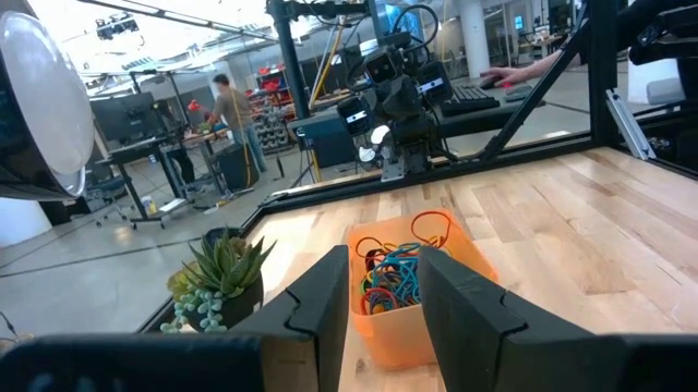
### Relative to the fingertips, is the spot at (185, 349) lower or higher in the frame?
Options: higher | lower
lower

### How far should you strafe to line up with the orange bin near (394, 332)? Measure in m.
0.019 meters right.

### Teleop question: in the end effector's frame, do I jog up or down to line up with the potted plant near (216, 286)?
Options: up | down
down

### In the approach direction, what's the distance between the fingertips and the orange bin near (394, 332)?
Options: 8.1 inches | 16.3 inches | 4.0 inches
4.0 inches

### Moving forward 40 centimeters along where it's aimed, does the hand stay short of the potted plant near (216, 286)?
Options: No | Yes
No

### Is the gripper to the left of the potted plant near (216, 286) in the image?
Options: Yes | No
No

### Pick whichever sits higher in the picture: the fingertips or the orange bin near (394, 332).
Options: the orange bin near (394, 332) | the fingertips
the fingertips

